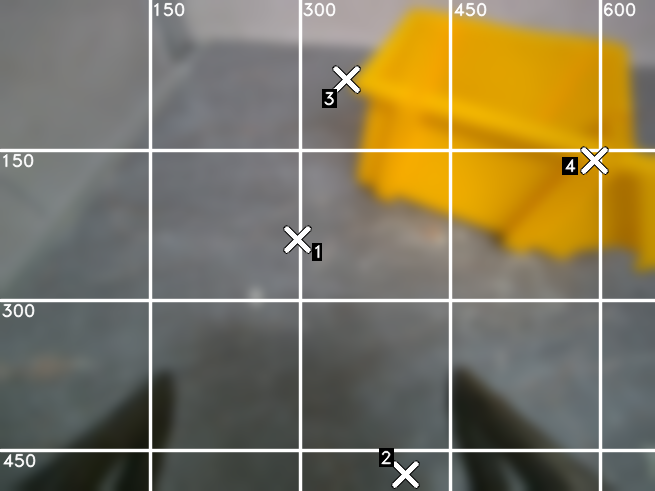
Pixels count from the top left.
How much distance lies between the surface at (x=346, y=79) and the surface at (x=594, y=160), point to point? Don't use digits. two hundred forty-six millimetres
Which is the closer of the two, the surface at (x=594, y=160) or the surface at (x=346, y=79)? the surface at (x=594, y=160)
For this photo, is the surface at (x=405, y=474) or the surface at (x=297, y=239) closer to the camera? the surface at (x=405, y=474)
